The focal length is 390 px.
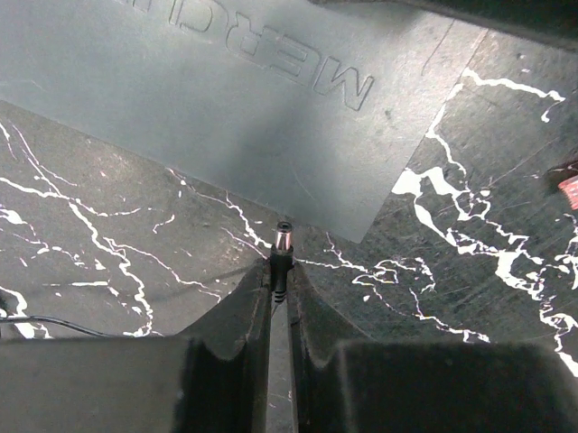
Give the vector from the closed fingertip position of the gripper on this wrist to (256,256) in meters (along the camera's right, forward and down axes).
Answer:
(-0.011, 0.030, -0.001)

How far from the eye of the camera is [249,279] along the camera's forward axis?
12.0 cm

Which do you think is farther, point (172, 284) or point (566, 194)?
point (172, 284)

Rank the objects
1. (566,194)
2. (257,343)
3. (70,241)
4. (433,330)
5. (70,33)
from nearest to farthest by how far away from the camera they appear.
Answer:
(257,343), (70,33), (566,194), (70,241), (433,330)

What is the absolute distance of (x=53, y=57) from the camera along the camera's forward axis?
11.9cm

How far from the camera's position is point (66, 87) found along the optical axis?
0.405ft

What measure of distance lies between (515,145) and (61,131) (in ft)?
0.597

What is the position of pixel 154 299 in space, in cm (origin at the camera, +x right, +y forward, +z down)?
(-6.6, 19.0, 4.1)

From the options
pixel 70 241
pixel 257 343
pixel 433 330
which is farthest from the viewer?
pixel 433 330

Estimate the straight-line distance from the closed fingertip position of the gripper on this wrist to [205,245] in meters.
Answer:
0.044

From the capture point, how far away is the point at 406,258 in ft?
0.591

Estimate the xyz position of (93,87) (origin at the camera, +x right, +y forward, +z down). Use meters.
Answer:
(-0.062, 0.123, -0.041)

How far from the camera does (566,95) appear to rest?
0.487ft

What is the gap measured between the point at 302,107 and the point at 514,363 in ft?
0.349

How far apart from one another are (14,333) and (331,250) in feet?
0.560

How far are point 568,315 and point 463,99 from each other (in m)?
0.127

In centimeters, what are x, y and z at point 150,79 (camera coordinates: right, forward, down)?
(-4.4, 12.2, -4.3)

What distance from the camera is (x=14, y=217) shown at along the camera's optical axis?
171mm

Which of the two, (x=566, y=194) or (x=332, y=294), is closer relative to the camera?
(x=566, y=194)

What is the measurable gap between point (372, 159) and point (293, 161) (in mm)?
27

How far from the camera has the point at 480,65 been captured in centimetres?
14.5

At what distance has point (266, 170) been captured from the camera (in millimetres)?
135

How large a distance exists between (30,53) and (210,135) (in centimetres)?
6.0

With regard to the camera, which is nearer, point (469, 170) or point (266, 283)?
point (266, 283)

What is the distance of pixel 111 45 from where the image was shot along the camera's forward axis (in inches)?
4.65

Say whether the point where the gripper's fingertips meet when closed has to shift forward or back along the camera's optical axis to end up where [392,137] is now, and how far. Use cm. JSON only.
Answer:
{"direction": "back", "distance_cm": 1.9}

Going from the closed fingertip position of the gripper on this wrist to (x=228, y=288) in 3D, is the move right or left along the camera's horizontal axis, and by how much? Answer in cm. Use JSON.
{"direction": "left", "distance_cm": 2.5}
